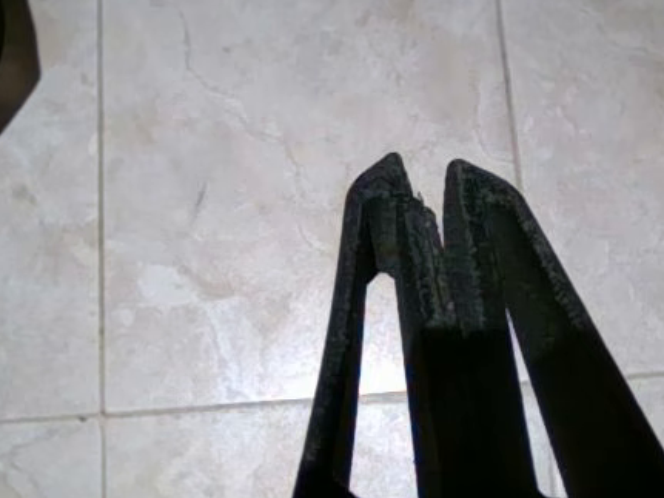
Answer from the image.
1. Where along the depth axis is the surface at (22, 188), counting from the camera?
0.742 m.
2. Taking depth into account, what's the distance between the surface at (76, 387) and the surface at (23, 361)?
0.043 m.
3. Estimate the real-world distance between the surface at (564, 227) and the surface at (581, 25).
0.155 m.
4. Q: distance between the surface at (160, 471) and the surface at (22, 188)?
0.233 m.
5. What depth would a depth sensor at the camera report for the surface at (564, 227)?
0.700 m.
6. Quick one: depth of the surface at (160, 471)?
0.688 m.
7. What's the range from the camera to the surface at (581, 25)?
0.730 m.
